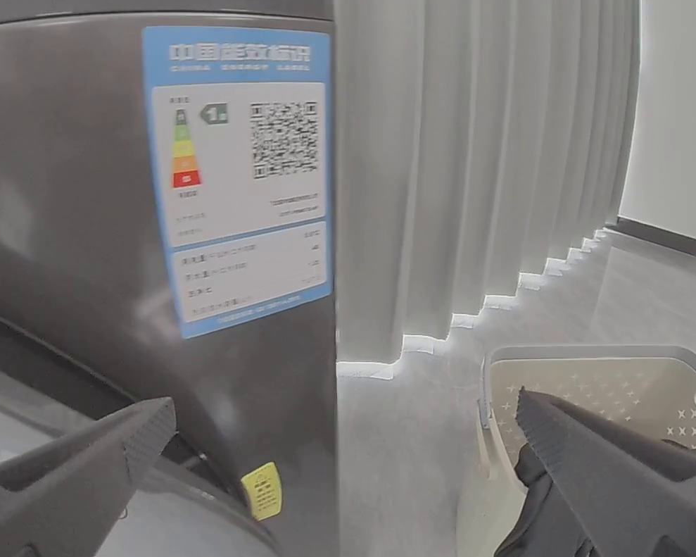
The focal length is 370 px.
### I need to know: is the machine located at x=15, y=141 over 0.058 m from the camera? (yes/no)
yes

